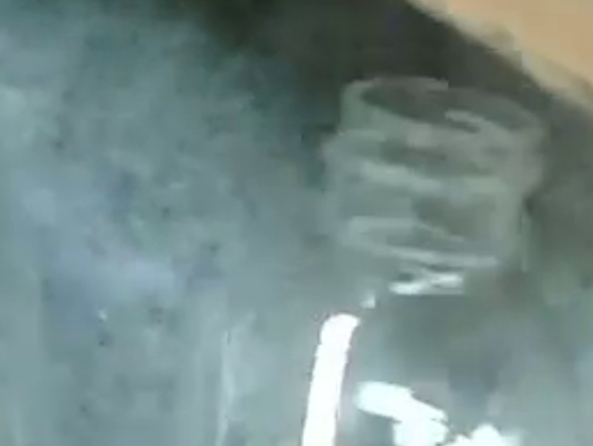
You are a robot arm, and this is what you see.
Prompt: Find the distance between the point at 226,256 and the point at 113,254. (Unit: metres) Leave out the unit.
Response: 0.013

Prompt: i need the depth for the point at 249,267
(Unit: metres) Leave out the unit.
Response: 0.114

Prompt: From the camera, how far is the point at 219,26? (Unit: metres) Leave out the unit.
Response: 0.106

Prompt: camera to the point at 155,178 distance pls
(Unit: metres) Leave out the unit.
Response: 0.113

Prompt: More than 0.2 m between the camera and the point at 525,237?
Response: No

Prompt: How far away does the point at 37,54 sit from the point where this was shot? (Unit: metres) Leave out the unit.
Response: 0.107

Prompt: The point at 113,254 is how far from the camera? (Unit: metres) Leave out the unit.
Response: 0.117

